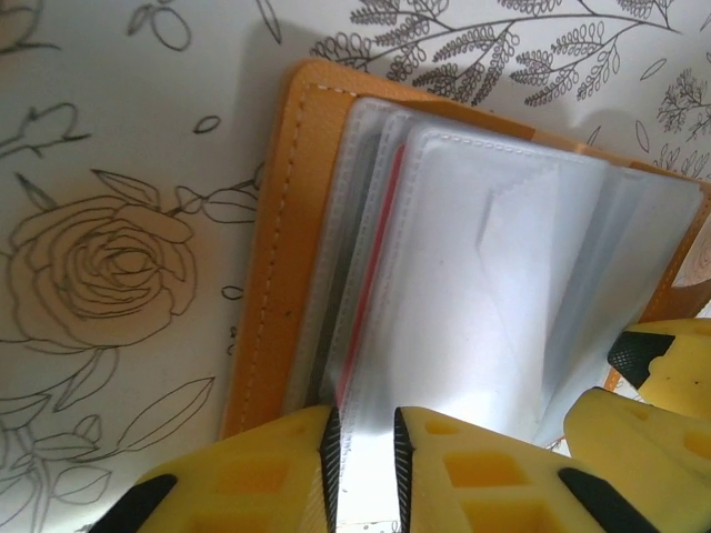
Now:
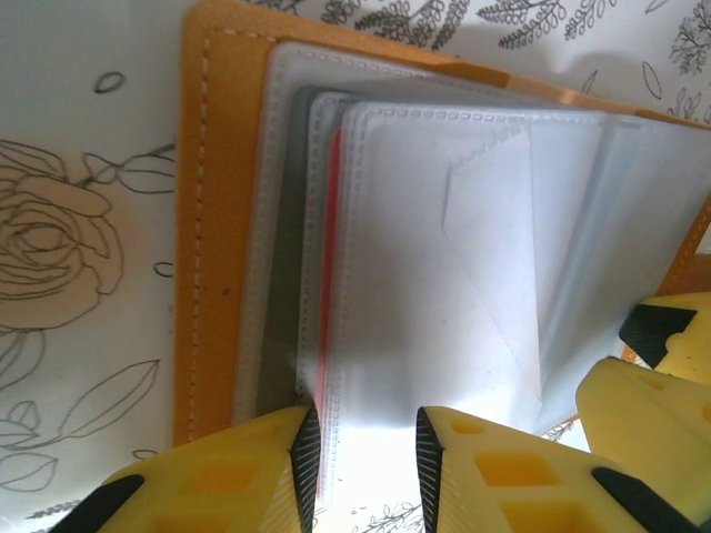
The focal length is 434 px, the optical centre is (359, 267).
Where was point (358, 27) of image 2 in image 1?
[415, 84]
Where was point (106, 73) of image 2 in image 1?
[206, 117]
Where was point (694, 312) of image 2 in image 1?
[673, 337]
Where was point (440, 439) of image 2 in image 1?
on the gripper
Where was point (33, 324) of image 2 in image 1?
[110, 342]
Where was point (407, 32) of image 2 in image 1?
[453, 89]
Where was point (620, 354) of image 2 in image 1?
[605, 380]
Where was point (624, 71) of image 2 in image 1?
[621, 128]
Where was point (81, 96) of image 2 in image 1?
[182, 135]
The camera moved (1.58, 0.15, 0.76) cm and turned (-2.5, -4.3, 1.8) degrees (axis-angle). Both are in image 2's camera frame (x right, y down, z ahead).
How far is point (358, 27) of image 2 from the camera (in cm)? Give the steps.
Same point in image 1: (415, 84)
Lens distortion: small
Without the rotation = (415, 84) rotated by (2.5, 4.3, -1.8) degrees = (444, 57)
Parallax in x = 444 - 358 = 86 px
Pixels from centre = 444 - 359 = 85 px
Depth = (focal length × move right - pixels from centre × move ahead) / parallax = (434 × 1.58 - 85 × 0.76) / 86 = (685.72 - 64.6) / 86 = 621.12 / 86 = 7.2 cm
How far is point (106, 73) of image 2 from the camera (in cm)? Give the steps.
Same point in image 1: (206, 117)
Lens distortion: small
Without the rotation = (206, 117) rotated by (2.5, 4.3, -1.8) degrees = (235, 104)
Parallax in x = 235 - 106 = 129 px
Pixels from centre = 235 - 359 = -124 px
Depth = (focal length × move right - pixels from centre × move ahead) / parallax = (434 × 1.58 - (-124) × 0.76) / 129 = (685.72 - (-94.24)) / 129 = 779.96 / 129 = 6.0 cm
